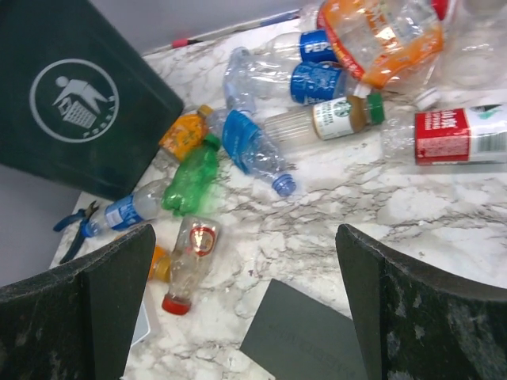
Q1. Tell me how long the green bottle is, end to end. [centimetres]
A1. Approximately 15.5 cm.

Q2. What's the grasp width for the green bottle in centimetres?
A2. Close to 5.8 cm.

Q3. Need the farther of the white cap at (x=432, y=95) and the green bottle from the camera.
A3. The green bottle is further.

